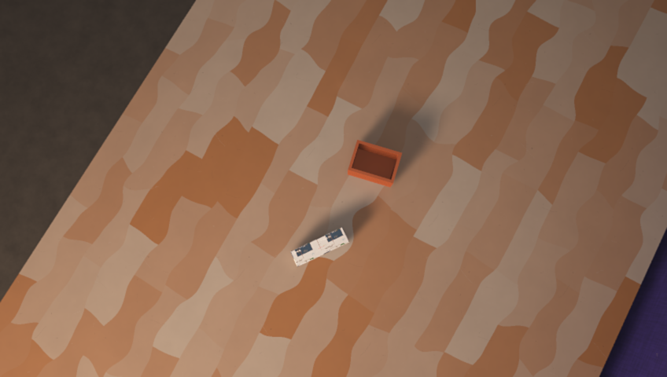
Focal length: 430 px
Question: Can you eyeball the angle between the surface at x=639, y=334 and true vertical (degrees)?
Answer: 0

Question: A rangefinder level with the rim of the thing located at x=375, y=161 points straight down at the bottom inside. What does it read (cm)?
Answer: 3.6

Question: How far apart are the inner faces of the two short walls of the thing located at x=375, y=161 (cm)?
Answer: 6.4

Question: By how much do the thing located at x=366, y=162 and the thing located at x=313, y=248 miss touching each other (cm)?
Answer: 8.7

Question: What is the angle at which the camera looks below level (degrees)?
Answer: 82

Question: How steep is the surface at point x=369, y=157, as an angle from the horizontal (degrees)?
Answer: 1

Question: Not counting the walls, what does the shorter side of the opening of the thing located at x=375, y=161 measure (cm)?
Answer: 4.1

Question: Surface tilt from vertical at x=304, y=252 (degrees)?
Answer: 90

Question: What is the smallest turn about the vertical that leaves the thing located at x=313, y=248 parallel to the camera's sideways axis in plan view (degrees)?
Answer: 25

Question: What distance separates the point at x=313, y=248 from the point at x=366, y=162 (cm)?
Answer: 16.5

